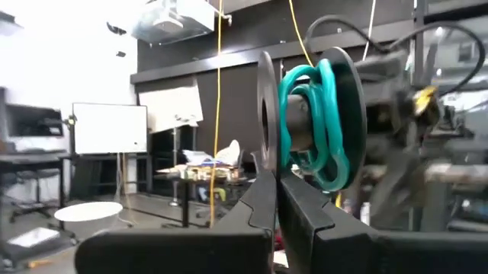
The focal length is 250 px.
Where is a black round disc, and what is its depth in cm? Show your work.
Pixel: (351, 106)
Edge pixels: (336, 47), (359, 171)
Apparent span = sqrt((359 - 336)**2 + (171 - 47)**2) = 126 px
Physical span ~ 5.8 cm
Depth = focal length * physical span / apparent span = 250 * 5.8 / 126 = 11.5 cm
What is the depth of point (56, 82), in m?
3.839
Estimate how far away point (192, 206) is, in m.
3.969
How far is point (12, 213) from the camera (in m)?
3.264
